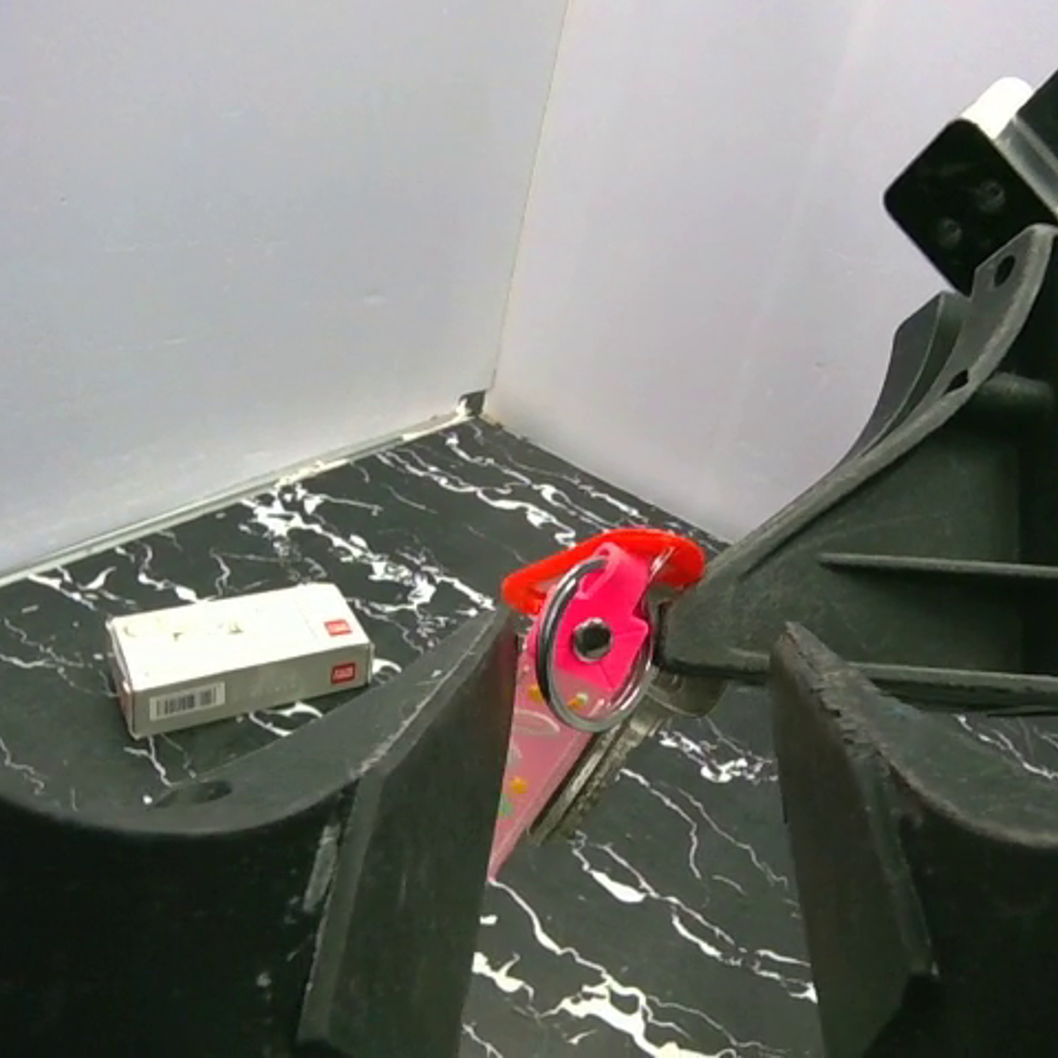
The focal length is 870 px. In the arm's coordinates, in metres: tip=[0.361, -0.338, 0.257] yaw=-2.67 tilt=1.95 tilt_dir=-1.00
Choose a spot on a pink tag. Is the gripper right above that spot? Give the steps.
Pink tag: pixel (543, 750)
Spot straight below the gripper: (636, 644)
Error right in the image ≈ -0.012 m
Error up in the image ≈ -0.010 m
Image right, in the arm's axes = (cos(yaw), sin(yaw)) = (cos(-2.67), sin(-2.67)) = (-0.891, -0.454)
Image up, in the arm's axes = (-sin(yaw), cos(yaw)) = (0.454, -0.891)
Move = error right × image right + error up × image up = -0.012 × (-0.891, -0.454) + (-0.010) × (0.454, -0.891) = (0.006, 0.014) m
New position = tip + move = (0.361, -0.338) + (0.006, 0.014) = (0.367, -0.324) m
Distance to move = √(0.006² + 0.014²) = 0.015 m
Lined up (within 0.02 m)? 0.015 < 0.02, so yes
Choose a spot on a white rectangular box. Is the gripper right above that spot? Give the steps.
White rectangular box: pixel (201, 662)
Spot straight below the gripper: (636, 644)
Error right in the image ≈ -0.164 m
Error up in the image ≈ 0.208 m (measured in the arm's xy plane; from this camera angle, the point appears below the landing spot)
Image right, in the arm's axes = (cos(yaw), sin(yaw)) = (cos(-2.67), sin(-2.67)) = (-0.891, -0.454)
Image up, in the arm's axes = (-sin(yaw), cos(yaw)) = (0.454, -0.891)
Move = error right × image right + error up × image up = -0.164 × (-0.891, -0.454) + 0.208 × (0.454, -0.891) = (0.241, -0.111) m
New position = tip + move = (0.361, -0.338) + (0.241, -0.111) = (0.602, -0.449) m
Distance to move = √(0.241² + (-0.111)²) = 0.265 m
Lined up (within 0.02 m)? 0.265 ≥ 0.02, so no
